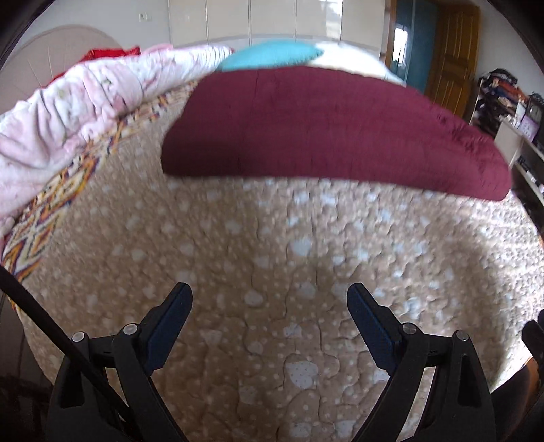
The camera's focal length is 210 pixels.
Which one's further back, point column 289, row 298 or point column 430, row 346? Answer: Point column 289, row 298 is further.
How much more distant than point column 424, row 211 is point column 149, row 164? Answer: About 2.3 in.
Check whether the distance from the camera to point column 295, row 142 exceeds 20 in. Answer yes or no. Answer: no
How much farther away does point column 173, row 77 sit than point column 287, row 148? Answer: Approximately 15.6 in.
